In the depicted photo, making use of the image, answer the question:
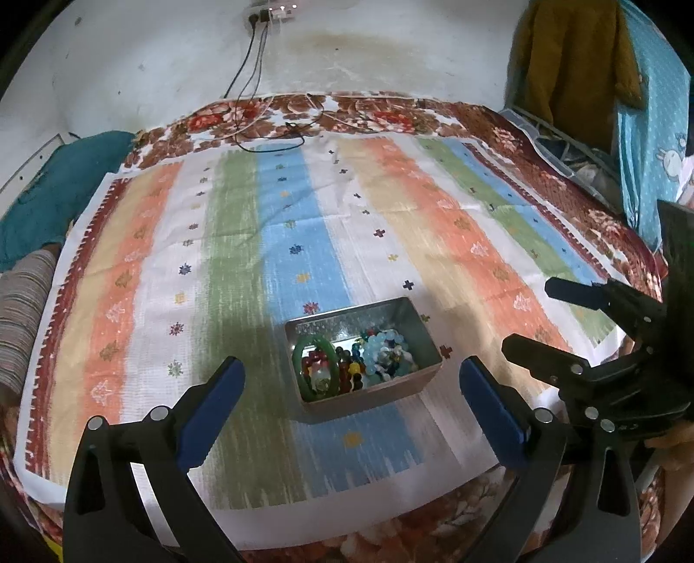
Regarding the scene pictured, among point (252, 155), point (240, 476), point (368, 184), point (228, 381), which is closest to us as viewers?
point (228, 381)

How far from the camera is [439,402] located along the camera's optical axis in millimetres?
268

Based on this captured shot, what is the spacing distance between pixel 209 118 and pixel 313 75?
0.42 metres

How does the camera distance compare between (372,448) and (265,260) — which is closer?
(372,448)

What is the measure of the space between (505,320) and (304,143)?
667 millimetres

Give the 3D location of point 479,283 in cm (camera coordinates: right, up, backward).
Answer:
(20.8, 0.4, -40.2)

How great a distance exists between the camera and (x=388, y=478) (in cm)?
20.7

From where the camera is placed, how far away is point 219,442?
0.714ft

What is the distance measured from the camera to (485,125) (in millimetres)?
912

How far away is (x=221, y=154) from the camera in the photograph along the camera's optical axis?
0.62 m

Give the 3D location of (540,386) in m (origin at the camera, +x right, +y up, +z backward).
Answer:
(0.255, -0.136, -0.276)

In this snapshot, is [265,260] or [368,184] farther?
[368,184]

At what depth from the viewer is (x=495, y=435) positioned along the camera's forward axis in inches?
2.83

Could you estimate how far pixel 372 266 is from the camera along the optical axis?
0.40m

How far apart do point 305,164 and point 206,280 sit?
1.268ft

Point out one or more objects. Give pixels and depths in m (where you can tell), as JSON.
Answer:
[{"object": "small metal tin", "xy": [369, 396], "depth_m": 0.230}, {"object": "striped cloth", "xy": [304, 217], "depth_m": 0.461}, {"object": "green bangle", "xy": [297, 362]}, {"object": "floral bedspread", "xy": [369, 113], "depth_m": 0.822}]

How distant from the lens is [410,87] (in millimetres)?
898

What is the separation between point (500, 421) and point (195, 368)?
0.31 meters
